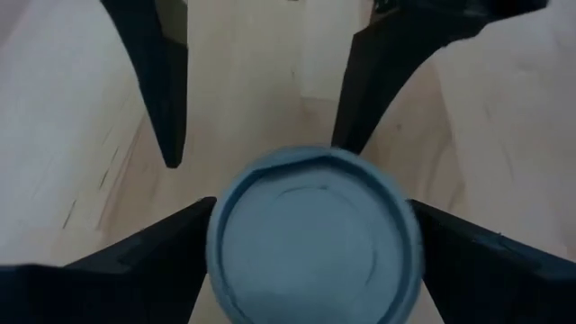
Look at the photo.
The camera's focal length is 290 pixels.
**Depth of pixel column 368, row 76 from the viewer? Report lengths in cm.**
10.6 centimeters

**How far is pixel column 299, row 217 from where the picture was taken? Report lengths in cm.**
8.9 centimeters

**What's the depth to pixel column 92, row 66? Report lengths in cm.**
18.0 centimeters

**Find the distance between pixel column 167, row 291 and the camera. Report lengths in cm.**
7.0 centimeters

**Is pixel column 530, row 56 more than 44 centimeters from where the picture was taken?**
nope

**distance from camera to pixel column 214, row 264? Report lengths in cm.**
8.2 centimeters

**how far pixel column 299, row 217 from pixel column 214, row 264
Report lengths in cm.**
2.8 centimeters

